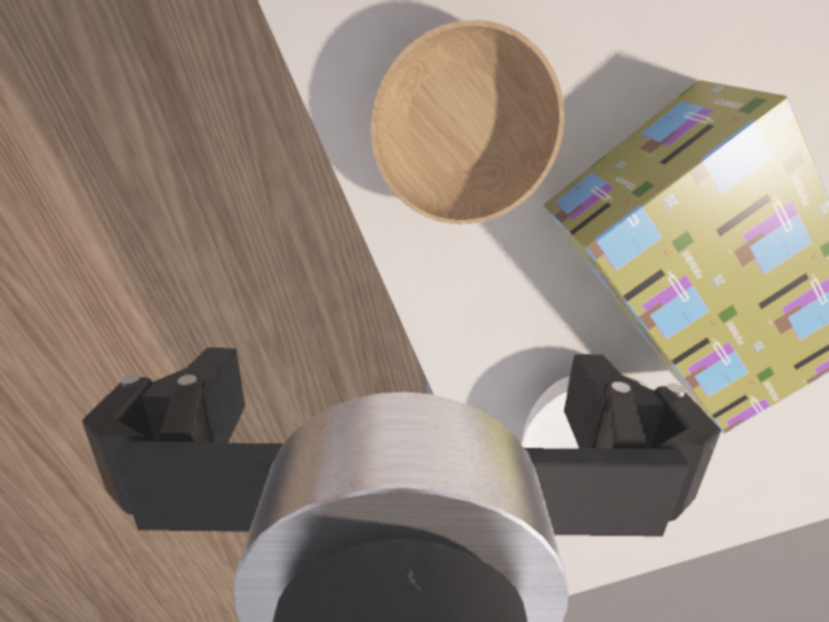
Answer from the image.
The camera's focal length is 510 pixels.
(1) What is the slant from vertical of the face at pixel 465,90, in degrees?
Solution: 90
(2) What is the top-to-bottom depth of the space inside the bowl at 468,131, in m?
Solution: 0.028
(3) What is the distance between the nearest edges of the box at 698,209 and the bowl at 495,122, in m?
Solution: 0.024
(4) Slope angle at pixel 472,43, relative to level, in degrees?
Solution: 48
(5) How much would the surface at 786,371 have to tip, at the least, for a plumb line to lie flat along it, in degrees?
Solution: 90
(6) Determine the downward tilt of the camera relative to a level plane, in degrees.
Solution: 60
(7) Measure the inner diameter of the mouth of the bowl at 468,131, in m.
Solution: 0.083
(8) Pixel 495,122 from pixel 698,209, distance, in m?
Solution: 0.103
